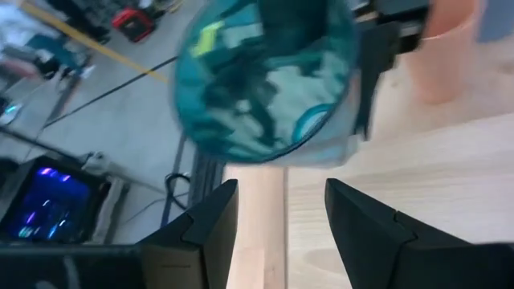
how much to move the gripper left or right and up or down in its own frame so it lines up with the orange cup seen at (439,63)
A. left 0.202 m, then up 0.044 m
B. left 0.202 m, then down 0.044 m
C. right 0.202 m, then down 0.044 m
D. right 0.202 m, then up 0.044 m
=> D
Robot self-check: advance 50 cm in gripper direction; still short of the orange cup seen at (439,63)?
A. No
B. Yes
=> A
